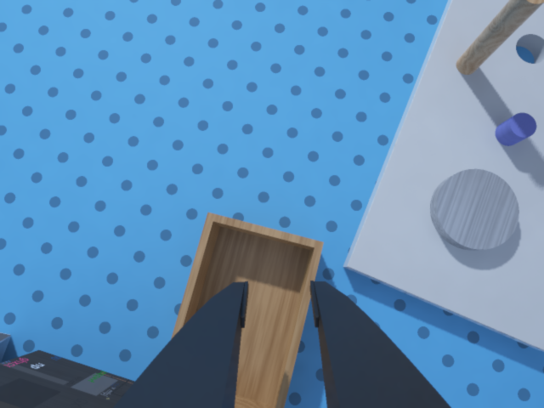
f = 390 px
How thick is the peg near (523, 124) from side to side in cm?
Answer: 1.4cm.
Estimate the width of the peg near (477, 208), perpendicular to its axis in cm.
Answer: 4.5cm.
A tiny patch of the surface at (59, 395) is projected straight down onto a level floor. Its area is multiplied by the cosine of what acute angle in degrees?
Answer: 90 deg.
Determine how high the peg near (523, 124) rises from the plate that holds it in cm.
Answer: 1.5cm.
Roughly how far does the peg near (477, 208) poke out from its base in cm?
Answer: 1.0cm.
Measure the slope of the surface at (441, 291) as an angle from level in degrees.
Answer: 0 deg.
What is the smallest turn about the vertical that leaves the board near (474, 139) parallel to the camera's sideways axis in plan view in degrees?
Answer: 67 deg.
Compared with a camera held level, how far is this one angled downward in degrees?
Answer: 81 deg.
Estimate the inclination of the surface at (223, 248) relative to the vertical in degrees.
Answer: 90 deg.
